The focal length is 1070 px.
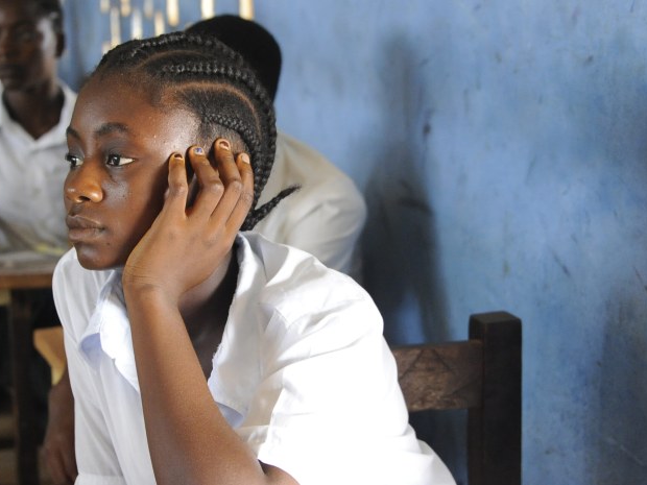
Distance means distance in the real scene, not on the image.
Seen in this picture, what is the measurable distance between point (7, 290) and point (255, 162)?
1.38 m

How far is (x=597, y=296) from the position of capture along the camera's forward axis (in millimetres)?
1335

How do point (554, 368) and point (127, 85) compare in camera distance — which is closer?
point (127, 85)

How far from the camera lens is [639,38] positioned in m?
1.23

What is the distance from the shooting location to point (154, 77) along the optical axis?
1142 mm

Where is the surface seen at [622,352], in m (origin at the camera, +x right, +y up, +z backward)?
(0.35, -0.13, -1.29)

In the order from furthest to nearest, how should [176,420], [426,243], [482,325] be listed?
[426,243], [482,325], [176,420]

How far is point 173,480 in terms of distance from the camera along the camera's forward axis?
3.14ft

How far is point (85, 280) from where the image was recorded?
136cm

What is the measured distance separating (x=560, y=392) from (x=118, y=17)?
4.97 meters

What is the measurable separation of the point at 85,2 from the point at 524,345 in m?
6.48

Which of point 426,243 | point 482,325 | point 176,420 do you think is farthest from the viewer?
point 426,243

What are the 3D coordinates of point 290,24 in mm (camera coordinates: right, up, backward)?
(-80, 531, -2609)

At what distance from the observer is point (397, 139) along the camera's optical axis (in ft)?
6.39

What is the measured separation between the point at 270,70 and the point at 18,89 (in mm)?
1066

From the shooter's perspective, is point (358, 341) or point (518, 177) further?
point (518, 177)

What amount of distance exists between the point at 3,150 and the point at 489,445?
197 centimetres

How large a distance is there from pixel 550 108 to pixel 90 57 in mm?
6294

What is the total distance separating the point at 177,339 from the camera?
102 cm

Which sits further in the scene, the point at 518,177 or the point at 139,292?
the point at 518,177

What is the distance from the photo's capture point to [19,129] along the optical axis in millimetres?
2906

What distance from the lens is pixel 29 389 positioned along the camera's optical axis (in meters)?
2.63

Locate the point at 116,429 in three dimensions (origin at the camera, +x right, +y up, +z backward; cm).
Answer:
(-24, -21, -122)
